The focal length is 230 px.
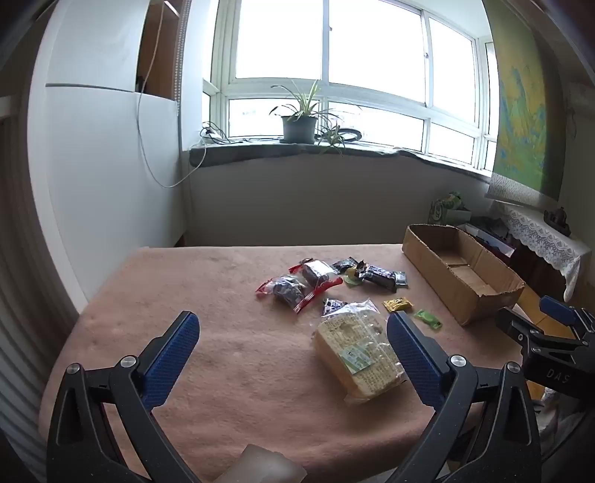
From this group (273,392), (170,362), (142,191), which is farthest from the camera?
(142,191)

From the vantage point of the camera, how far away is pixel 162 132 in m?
0.581

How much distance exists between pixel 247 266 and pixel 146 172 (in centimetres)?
41.7

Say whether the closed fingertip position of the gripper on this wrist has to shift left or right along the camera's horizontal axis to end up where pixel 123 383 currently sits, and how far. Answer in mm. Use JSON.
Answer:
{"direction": "left", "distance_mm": 55}

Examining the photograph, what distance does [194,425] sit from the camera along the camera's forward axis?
0.157 m

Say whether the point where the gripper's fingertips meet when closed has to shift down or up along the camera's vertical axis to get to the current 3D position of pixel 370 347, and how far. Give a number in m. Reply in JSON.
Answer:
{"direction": "down", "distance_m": 0.070}

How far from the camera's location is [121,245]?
42.1 cm

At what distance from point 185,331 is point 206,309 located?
0.803ft

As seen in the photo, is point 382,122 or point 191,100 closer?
point 191,100

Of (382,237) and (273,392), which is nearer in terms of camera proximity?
(273,392)

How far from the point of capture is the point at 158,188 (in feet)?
1.984

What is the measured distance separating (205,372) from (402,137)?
1908 millimetres

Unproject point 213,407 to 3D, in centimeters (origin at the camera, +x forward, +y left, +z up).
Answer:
(18.0, 8.1, -16.3)

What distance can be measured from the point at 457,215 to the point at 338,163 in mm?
621

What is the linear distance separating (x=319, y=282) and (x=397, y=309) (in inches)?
5.11

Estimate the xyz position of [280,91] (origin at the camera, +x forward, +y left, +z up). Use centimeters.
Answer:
(128.5, 9.0, 105.4)

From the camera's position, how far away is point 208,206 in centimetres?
85.7

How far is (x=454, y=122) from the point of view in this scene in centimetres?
142.4

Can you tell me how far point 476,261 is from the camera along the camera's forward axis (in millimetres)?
397

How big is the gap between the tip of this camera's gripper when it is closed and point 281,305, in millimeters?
209

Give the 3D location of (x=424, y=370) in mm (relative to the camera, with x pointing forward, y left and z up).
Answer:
(66, -49, -46)

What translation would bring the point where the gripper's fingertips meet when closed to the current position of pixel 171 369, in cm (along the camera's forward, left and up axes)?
(-5.7, 4.9, -1.5)

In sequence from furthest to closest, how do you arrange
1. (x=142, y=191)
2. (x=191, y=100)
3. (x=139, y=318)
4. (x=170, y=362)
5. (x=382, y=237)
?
(x=382, y=237) → (x=191, y=100) → (x=142, y=191) → (x=139, y=318) → (x=170, y=362)

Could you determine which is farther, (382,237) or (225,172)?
(382,237)

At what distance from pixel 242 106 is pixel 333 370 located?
5.303 feet

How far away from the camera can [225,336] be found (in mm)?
271

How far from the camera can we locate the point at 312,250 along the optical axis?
1.575 feet
